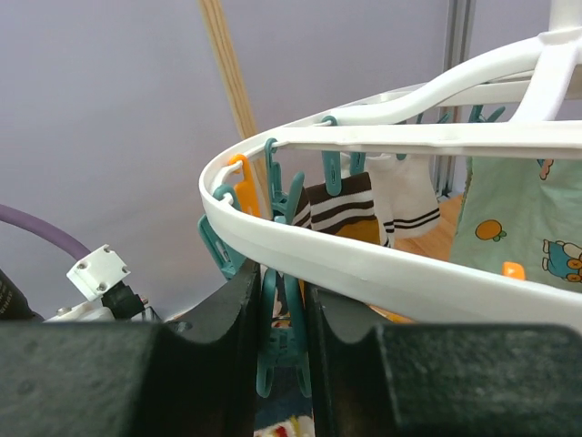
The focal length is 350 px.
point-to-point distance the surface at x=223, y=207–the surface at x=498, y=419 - 0.13 meters.
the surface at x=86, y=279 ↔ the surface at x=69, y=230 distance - 0.50 meters.
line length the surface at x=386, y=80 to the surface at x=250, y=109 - 0.30 meters.
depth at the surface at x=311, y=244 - 0.11 meters.
